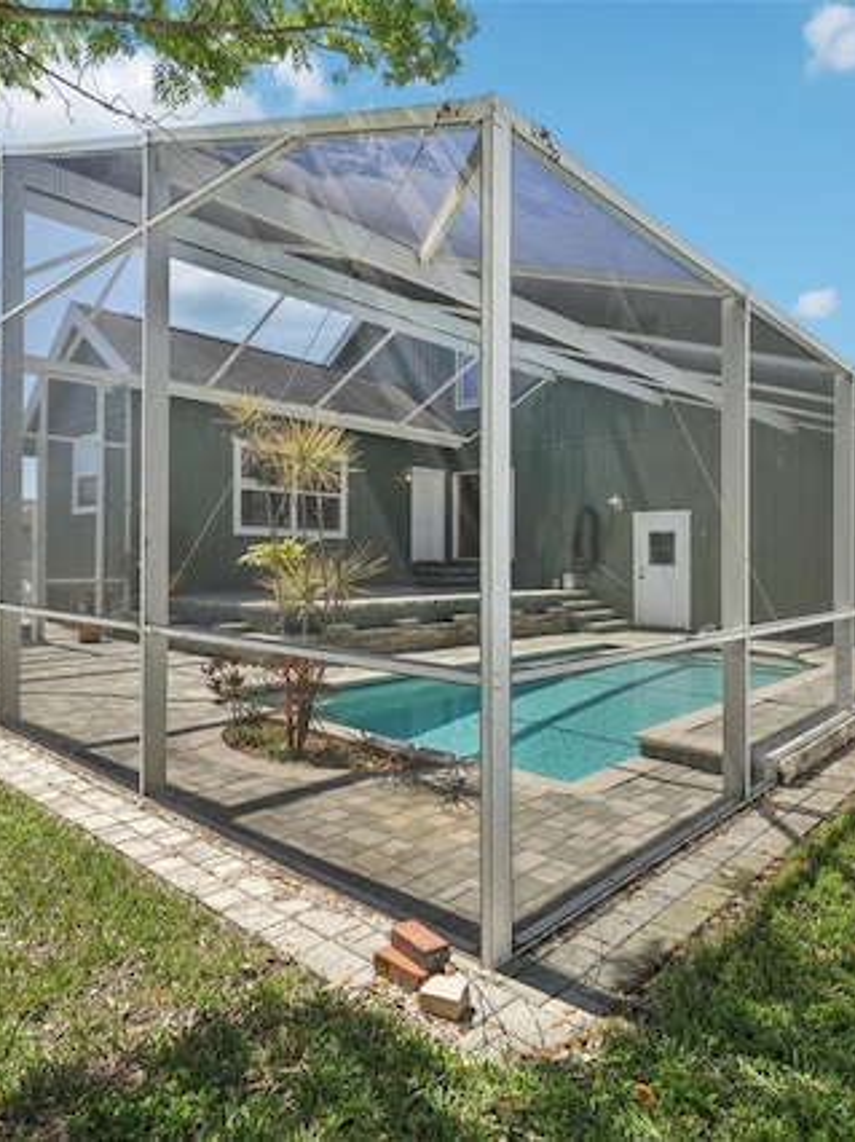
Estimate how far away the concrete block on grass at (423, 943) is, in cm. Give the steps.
Endpoints: (393, 925), (447, 964)
Physical size ≈ 22.3 cm
Apparent size = sqrt((447 - 393)^2 + (964 - 925)^2) = 67 px
Focal length ≈ 810 px
Distance = focal length * physical size / apparent size = 810 * 22.3 / 67 = 269.6 cm
